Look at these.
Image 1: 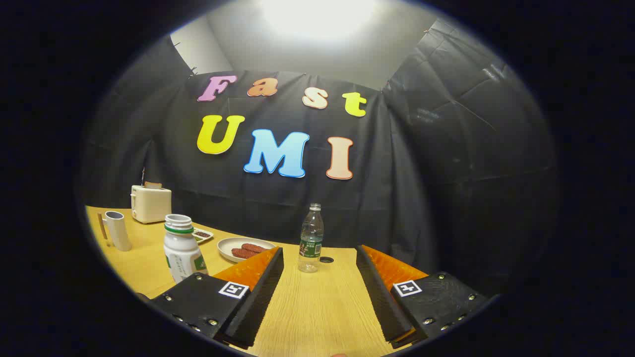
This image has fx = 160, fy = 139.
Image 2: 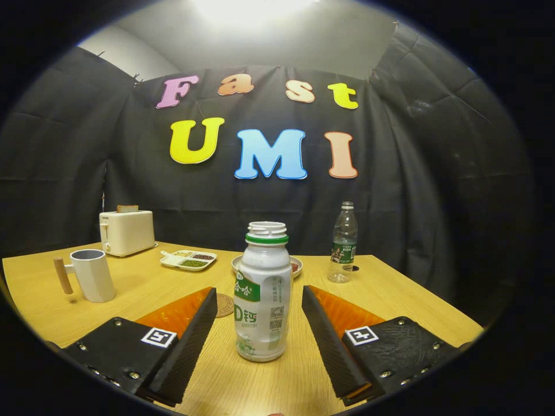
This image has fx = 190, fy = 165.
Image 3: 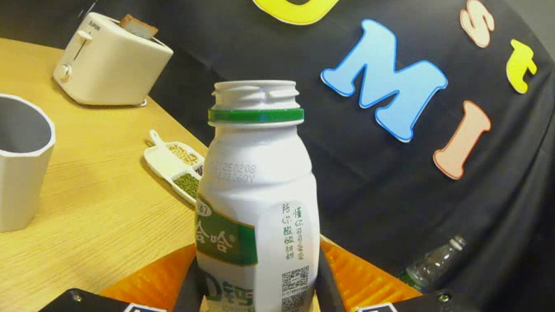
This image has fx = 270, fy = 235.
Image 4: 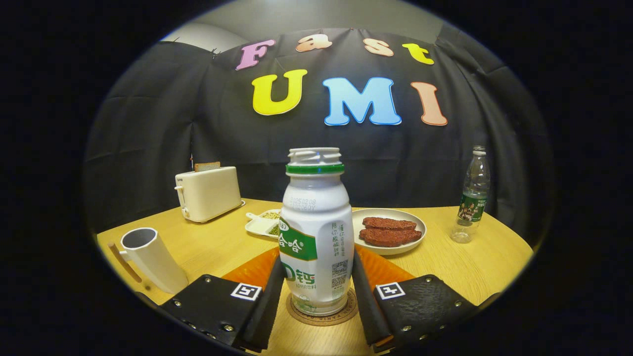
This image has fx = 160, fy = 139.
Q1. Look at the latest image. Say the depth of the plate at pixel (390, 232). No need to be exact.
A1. approx. 30 cm

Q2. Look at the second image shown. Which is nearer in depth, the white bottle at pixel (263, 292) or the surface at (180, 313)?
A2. the surface at (180, 313)

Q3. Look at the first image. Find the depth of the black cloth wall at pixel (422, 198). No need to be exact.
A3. approx. 70 cm

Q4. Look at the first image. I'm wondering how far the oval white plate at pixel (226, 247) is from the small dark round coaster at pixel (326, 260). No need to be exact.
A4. approx. 35 cm

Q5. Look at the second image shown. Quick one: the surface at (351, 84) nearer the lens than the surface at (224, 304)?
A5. nope

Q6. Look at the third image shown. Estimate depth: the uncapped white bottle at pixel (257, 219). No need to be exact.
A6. approx. 10 cm

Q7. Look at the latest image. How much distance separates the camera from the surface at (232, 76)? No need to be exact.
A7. approx. 80 cm

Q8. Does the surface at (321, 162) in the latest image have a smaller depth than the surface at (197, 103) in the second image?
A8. yep

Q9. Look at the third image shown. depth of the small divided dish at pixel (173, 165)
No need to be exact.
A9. approx. 45 cm

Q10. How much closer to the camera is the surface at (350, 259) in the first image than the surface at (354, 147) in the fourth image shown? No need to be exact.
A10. 20 cm

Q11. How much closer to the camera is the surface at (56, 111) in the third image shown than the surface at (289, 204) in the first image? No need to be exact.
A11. 53 cm

